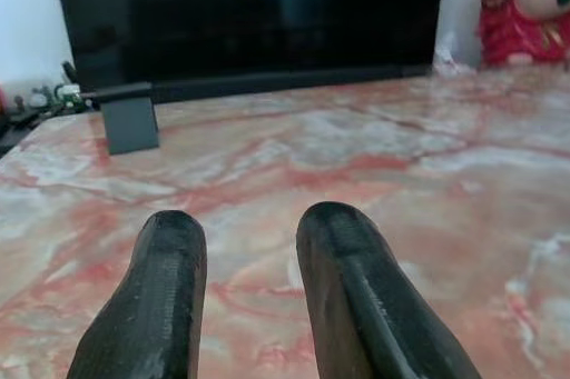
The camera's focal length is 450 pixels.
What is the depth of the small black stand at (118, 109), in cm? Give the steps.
True span ≈ 8.7 cm
Opposite edges: (115, 86), (126, 152)
Apparent span = √((126 − 115)² + (152 − 86)²) = 67 px
Depth = focal length × true span ÷ apparent span = 450 × 8.7 ÷ 67 = 58.4 cm
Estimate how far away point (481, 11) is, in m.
1.24
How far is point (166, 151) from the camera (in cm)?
56.7
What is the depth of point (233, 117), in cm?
67.7
